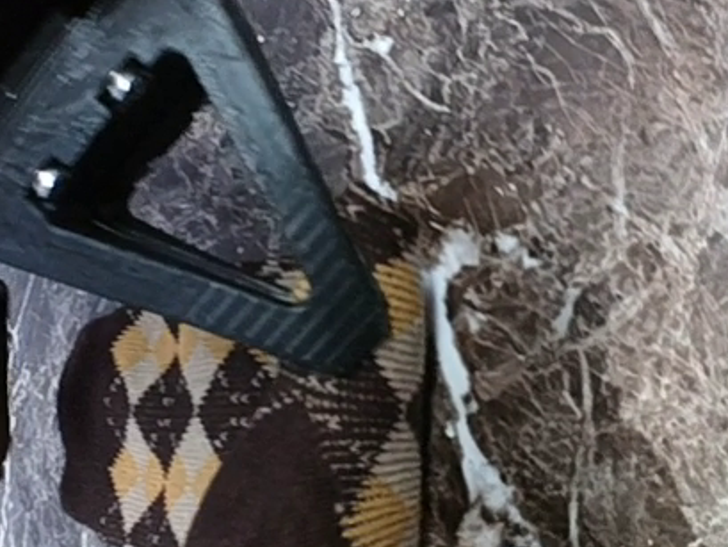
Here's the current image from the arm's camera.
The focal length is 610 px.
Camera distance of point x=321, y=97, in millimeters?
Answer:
186
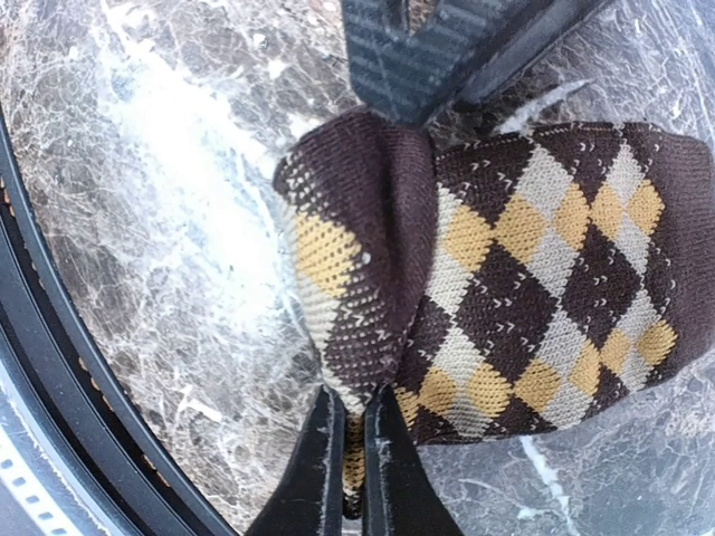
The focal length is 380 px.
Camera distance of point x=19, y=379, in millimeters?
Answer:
114
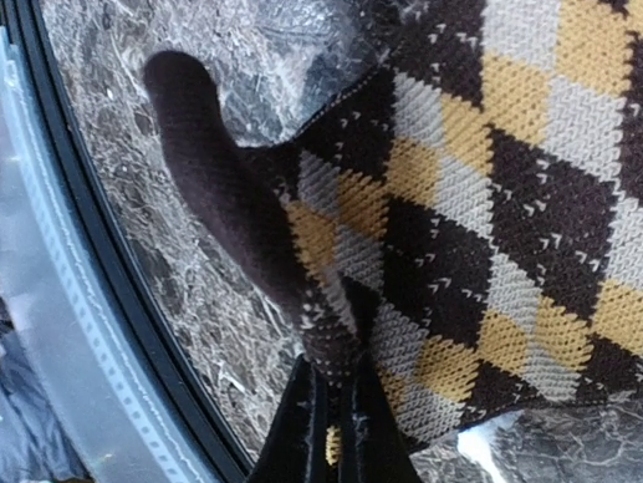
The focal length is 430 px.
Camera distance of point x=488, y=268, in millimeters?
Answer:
75
